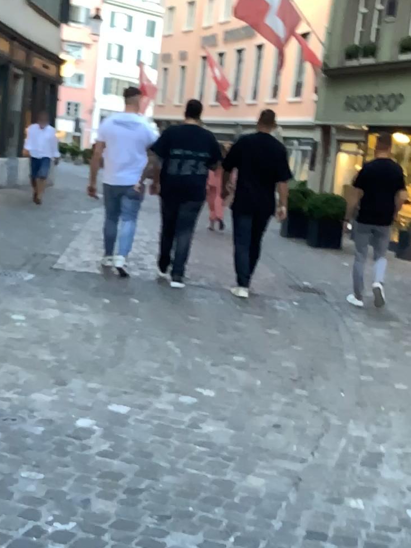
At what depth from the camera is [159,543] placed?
9.56 feet

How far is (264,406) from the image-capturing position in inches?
187

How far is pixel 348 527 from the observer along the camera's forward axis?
3.23 metres

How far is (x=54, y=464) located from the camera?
11.4ft

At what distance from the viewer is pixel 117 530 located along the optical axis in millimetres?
2960

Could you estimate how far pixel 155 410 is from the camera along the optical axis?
439cm
